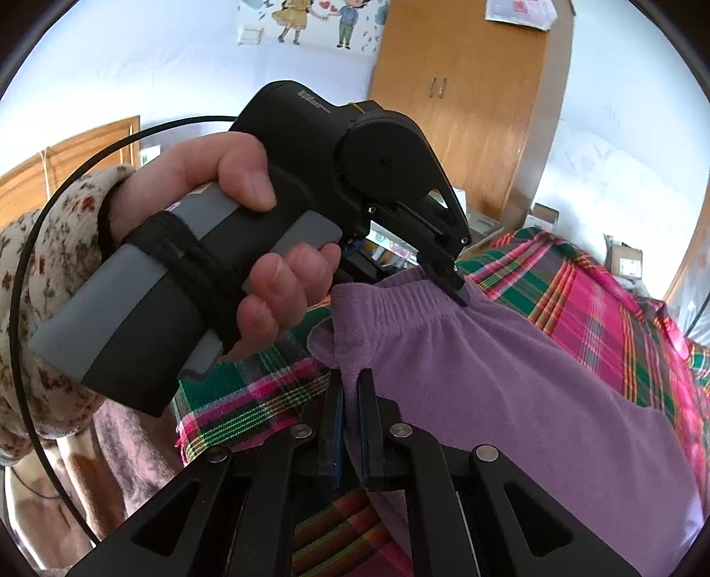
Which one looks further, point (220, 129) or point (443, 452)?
point (220, 129)

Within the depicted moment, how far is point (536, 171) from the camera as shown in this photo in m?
0.950

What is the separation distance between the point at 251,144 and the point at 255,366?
0.107 meters

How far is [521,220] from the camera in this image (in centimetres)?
117.7

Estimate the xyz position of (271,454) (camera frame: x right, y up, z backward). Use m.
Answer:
(-0.022, -0.040, -0.064)

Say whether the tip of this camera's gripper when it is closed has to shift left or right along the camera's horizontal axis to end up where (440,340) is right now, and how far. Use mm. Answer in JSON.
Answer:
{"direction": "right", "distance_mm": 47}

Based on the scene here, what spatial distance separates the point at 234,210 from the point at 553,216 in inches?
59.71

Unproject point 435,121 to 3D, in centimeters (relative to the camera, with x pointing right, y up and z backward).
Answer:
(32.7, 73.1, -87.5)

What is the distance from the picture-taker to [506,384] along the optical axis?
13.0 cm

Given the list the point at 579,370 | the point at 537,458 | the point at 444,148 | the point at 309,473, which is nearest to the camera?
the point at 309,473

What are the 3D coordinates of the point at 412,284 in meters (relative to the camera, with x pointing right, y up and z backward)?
(0.034, 0.012, -0.153)

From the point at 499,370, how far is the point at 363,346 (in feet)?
0.266

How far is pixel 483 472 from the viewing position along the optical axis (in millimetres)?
54

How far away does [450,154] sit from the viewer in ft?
2.961

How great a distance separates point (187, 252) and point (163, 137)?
3.408 ft

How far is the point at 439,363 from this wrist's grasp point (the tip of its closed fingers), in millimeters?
45

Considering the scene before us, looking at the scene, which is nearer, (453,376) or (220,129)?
(453,376)

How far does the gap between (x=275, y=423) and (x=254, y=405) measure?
14mm

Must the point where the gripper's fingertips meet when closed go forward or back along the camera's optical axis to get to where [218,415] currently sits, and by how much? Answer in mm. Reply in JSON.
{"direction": "back", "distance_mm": 19}

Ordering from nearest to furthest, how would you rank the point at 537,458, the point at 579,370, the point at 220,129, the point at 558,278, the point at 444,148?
the point at 537,458 → the point at 579,370 → the point at 558,278 → the point at 220,129 → the point at 444,148

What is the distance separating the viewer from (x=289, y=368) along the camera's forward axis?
0.457 ft

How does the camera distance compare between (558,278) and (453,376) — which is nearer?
(453,376)

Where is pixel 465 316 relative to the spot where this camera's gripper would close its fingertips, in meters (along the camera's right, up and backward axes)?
(0.067, 0.029, -0.030)

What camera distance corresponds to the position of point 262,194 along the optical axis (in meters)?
0.078

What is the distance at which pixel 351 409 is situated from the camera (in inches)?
4.03

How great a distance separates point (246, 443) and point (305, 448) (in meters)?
0.050

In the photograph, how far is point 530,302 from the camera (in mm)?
236
